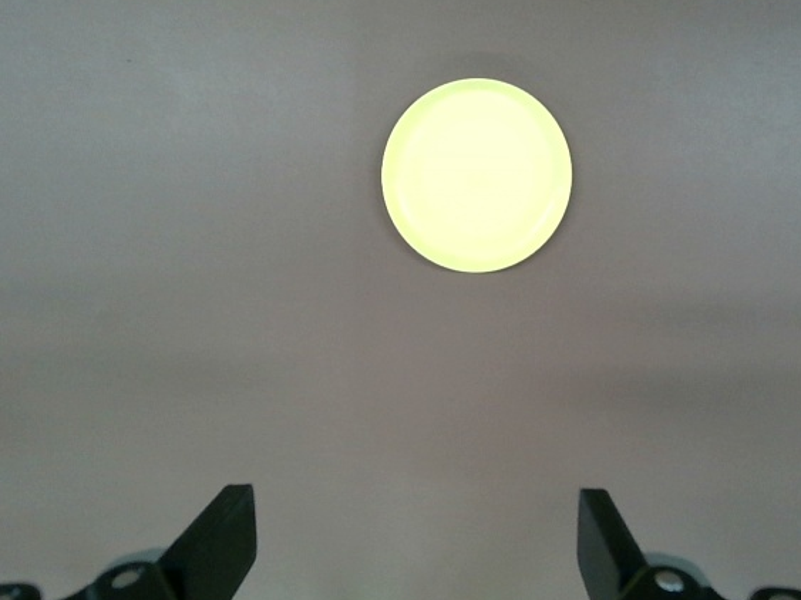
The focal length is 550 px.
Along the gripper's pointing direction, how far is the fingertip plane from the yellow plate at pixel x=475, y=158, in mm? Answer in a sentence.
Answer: Projected onto the approach axis, the distance from the fingertips to the yellow plate comes to 398 millimeters.
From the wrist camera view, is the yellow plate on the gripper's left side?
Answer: no
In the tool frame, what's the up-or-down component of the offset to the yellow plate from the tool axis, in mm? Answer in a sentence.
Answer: In the gripper frame, the vertical correction needed to align with the yellow plate is 156 millimeters up.
